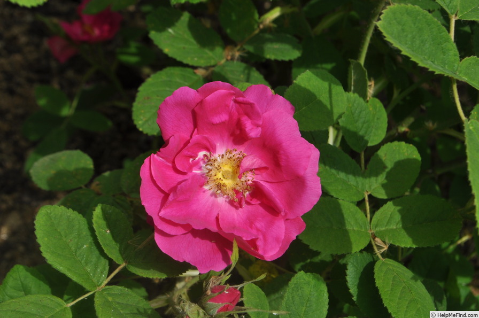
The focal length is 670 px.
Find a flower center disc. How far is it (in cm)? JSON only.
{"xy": [228, 175], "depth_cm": 27.8}
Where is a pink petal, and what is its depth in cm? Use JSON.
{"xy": [196, 248], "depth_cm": 25.4}
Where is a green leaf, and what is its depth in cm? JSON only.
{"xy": [417, 222], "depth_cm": 27.4}
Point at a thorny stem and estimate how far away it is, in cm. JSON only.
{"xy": [368, 211], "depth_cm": 28.0}
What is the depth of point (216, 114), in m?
0.255
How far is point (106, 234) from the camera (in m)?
0.268
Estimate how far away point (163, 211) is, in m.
0.248
